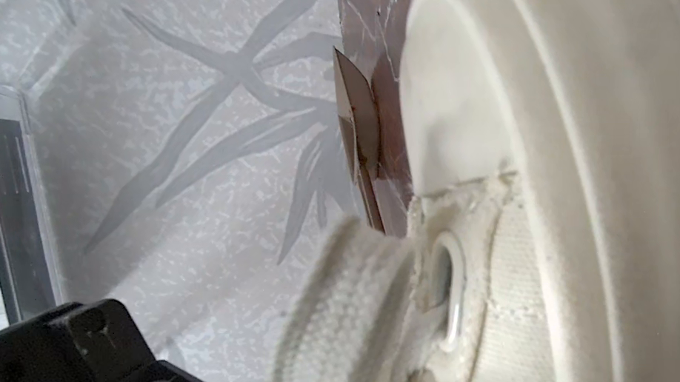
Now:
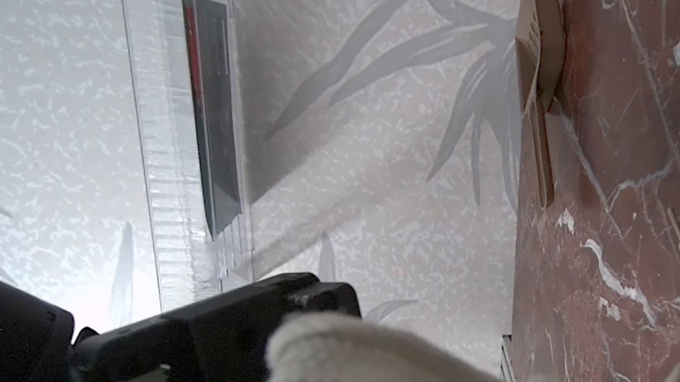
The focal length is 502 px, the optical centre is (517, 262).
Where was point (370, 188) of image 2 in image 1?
[215, 283]
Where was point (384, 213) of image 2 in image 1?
[234, 306]
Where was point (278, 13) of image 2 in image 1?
[84, 123]
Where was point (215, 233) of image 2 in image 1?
hidden
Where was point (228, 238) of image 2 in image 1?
hidden
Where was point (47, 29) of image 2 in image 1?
out of view
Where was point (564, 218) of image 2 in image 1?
hidden
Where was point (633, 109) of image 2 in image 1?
hidden
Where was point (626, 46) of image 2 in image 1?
hidden
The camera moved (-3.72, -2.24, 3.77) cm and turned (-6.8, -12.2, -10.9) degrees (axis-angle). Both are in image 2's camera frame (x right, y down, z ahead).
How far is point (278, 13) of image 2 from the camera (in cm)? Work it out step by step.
Same point in image 1: (84, 123)
Lens distortion: small, but non-square pixels can throw off triangulation
Depth ~ 57.3 cm
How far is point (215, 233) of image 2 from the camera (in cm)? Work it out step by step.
Same point in image 1: hidden, so can't triangulate
Depth ~ 53.1 cm
